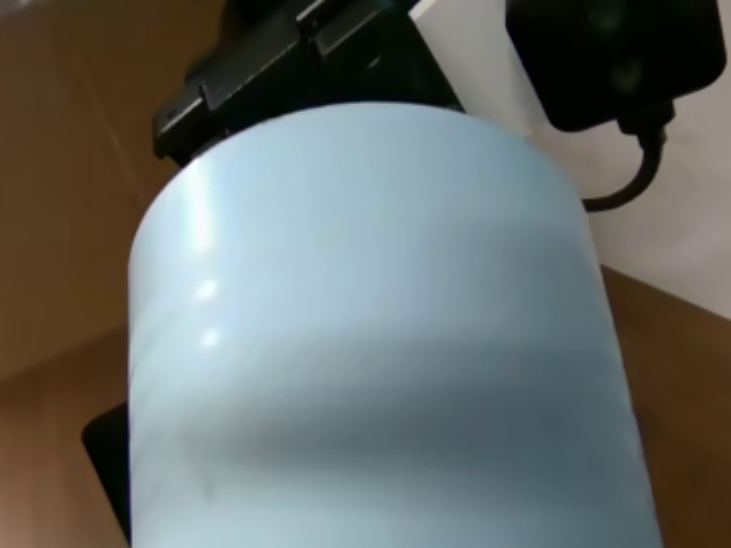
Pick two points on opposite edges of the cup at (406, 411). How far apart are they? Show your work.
True span ≈ 6.5 cm
Edge pixels: (128, 418), (630, 407)
Span in pixels = sqrt((630 - 128)^2 + (418 - 407)^2) = 502 px
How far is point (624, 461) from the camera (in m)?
0.081
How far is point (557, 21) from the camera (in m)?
0.159
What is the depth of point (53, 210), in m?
0.820
